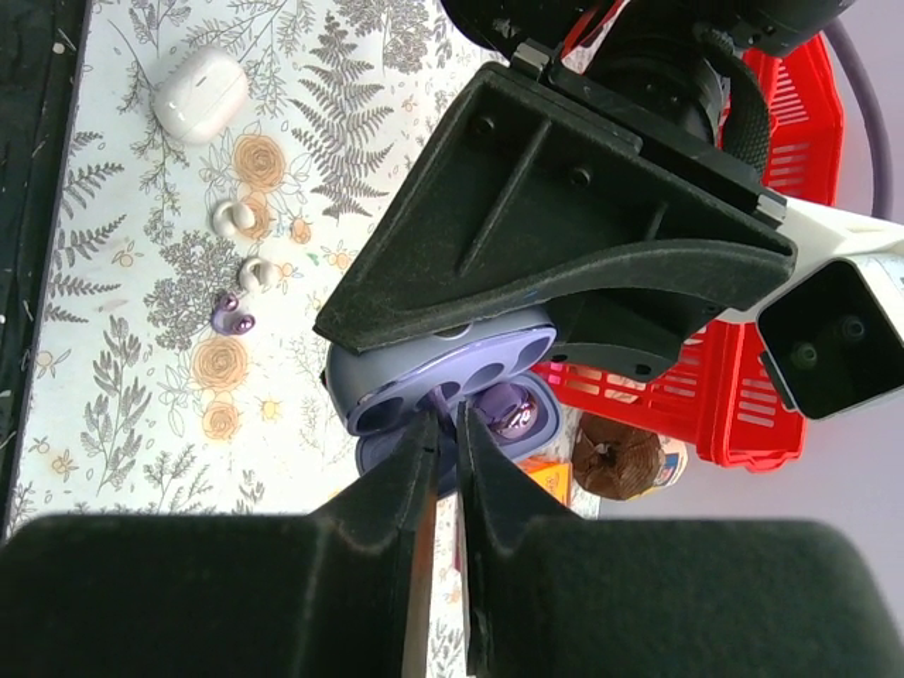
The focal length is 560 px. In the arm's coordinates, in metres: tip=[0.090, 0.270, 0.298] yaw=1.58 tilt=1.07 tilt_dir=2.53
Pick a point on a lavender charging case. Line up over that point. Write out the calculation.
Lavender charging case: at (377, 387)
Spot straight below the gripper: (447, 416)
Error right in the image ~ -0.025 m
Error up in the image ~ 0.010 m
Image right, in the arm's axes = (cos(yaw), sin(yaw)) = (cos(1.58), sin(1.58)) = (-0.009, 1.000)
Image up, in the arm's axes = (-sin(yaw), cos(yaw)) = (-1.000, -0.009)
Move = error right * image right + error up * image up = -0.025 * (-0.009, 1.000) + 0.010 * (-1.000, -0.009) = (-0.010, -0.025) m
Target = tip + move = (0.090, 0.270) + (-0.010, -0.025) = (0.080, 0.245) m
Length of the move = sqrt((-0.010)**2 + (-0.025)**2) = 0.027 m
Lined up before the move (within 0.02 m)? 0.027 >= 0.02, so no
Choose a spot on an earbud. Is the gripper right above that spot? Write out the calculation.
Earbud: at (233, 218)
Spot straight below the gripper: (447, 416)
Error right in the image ~ 0.071 m (measured parallel to the ground, though from here the point appears left of the landing spot)
Error up in the image ~ 0.088 m
Image right, in the arm's axes = (cos(yaw), sin(yaw)) = (cos(1.58), sin(1.58)) = (-0.009, 1.000)
Image up, in the arm's axes = (-sin(yaw), cos(yaw)) = (-1.000, -0.009)
Move = error right * image right + error up * image up = 0.071 * (-0.009, 1.000) + 0.088 * (-1.000, -0.009) = (-0.089, 0.070) m
Target = tip + move = (0.090, 0.270) + (-0.089, 0.070) = (0.001, 0.340) m
Length of the move = sqrt((-0.089)**2 + 0.070**2) = 0.113 m
Lined up (within 0.02 m)? 0.113 >= 0.02, so no
